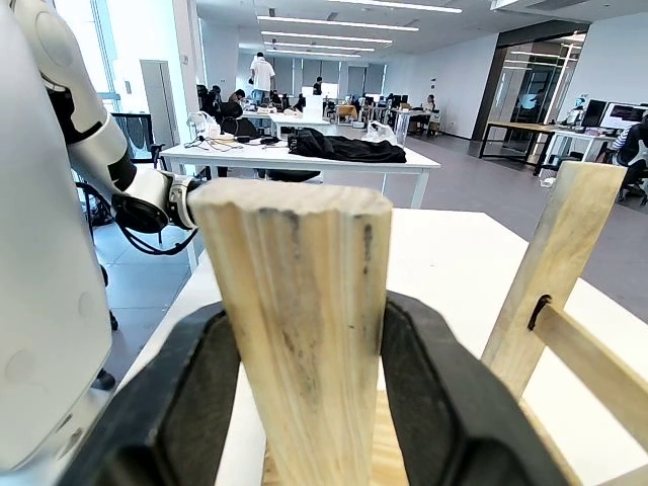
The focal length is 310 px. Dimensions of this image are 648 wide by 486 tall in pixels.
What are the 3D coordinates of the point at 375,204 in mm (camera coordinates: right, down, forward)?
(13, -15, 71)

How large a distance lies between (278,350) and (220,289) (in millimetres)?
23

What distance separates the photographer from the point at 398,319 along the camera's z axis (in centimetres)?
7.5

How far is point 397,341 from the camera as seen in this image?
7.5cm

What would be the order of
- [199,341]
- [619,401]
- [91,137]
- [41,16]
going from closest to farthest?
[199,341]
[619,401]
[41,16]
[91,137]

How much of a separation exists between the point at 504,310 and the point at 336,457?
0.181 meters

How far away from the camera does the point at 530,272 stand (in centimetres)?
20.0

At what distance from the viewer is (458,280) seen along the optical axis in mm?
519

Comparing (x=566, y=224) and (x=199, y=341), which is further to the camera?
(x=566, y=224)

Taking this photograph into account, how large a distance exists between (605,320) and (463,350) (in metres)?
0.561

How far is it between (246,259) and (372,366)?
46 mm

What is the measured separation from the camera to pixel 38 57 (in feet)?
0.873

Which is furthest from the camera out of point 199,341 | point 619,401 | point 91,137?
point 91,137

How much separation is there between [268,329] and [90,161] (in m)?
0.415

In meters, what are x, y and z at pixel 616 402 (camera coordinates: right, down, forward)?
(0.155, 0.069, 0.157)

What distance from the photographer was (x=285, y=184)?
3.00 inches

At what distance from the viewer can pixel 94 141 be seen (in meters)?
0.358

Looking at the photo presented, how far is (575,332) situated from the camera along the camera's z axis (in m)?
0.182

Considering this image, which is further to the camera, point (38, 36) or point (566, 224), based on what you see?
point (38, 36)

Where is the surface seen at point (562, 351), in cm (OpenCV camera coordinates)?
(15.1, 5.0, 19.0)

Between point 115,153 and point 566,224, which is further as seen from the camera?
point 115,153

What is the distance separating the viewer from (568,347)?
0.186m

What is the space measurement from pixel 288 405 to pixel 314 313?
0.034m
